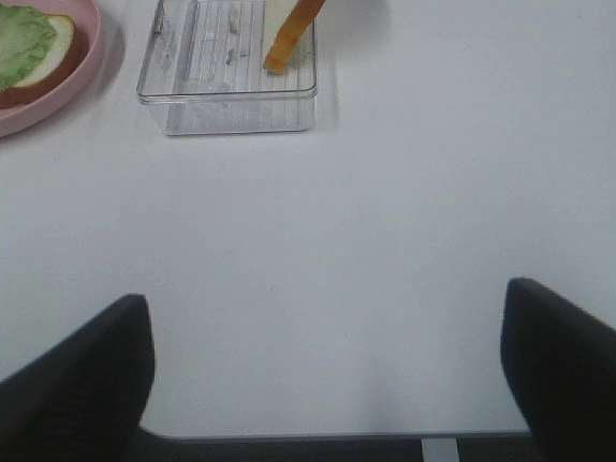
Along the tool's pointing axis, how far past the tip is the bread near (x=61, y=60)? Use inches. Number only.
14.2

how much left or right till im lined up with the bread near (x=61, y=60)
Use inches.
8.1 to the left

